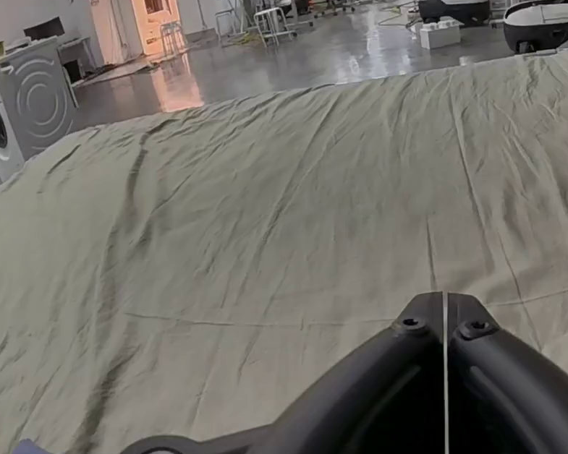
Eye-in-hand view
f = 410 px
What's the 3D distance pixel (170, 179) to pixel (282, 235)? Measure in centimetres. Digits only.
33.7

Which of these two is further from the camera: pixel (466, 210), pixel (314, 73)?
pixel (314, 73)

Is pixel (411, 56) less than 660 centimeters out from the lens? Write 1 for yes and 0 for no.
1

